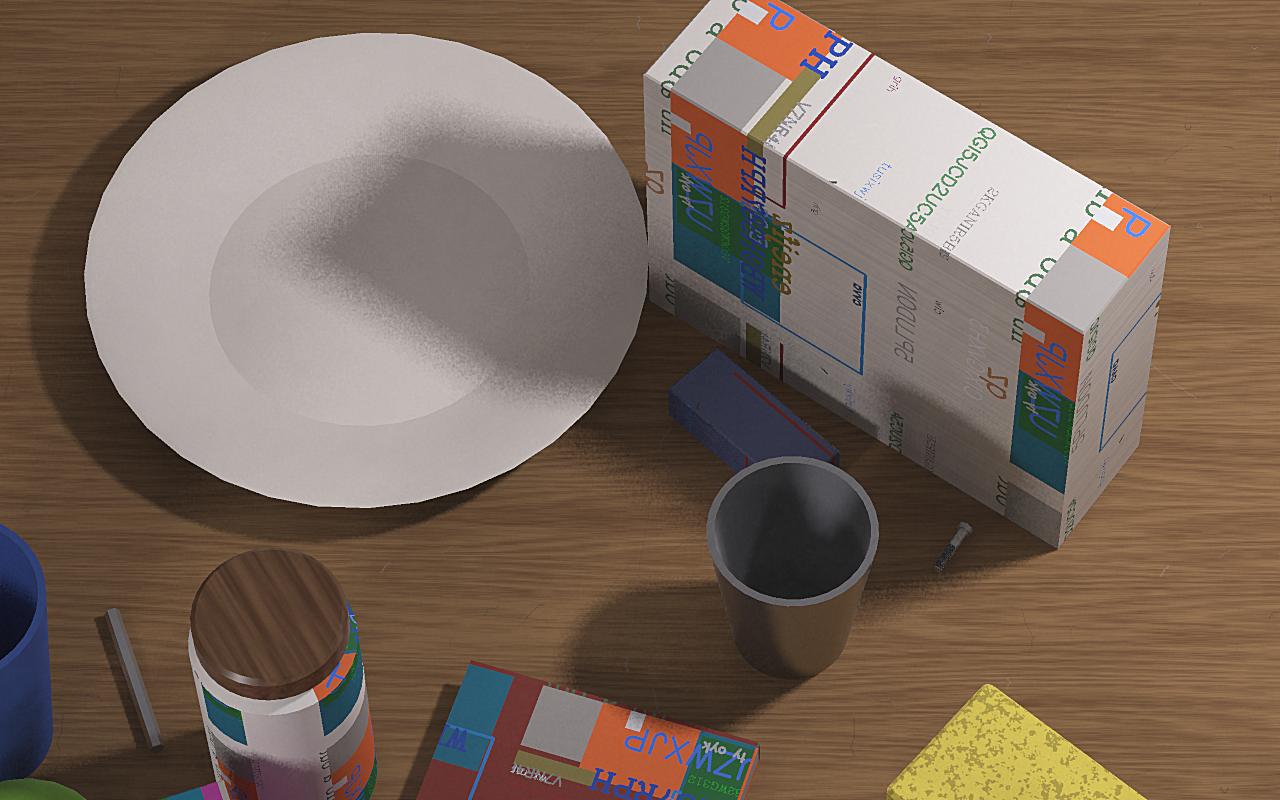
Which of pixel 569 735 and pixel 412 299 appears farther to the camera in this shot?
pixel 412 299

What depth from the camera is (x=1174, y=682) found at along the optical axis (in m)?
1.846

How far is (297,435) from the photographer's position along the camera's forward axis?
6.243 ft

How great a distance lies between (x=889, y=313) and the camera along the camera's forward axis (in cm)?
182.0

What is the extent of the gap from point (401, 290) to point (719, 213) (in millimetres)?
165

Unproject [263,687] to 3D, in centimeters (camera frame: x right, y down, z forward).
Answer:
(-13.8, 10.5, 170.3)

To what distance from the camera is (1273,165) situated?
197.2 centimetres

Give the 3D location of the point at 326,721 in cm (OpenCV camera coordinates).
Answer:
(-11.7, 12.0, 173.5)

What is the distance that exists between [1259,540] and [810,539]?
0.185 meters

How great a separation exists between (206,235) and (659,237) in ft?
0.655

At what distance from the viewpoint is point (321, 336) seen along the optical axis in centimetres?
193.2

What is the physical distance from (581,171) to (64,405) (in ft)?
0.777

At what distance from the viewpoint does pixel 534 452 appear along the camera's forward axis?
6.165ft

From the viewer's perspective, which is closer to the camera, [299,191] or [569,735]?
[569,735]

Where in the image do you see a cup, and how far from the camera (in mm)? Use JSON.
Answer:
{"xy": [792, 561], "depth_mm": 1860}

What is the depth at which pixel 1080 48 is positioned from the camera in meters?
2.005

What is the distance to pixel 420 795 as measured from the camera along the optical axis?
1.811 metres
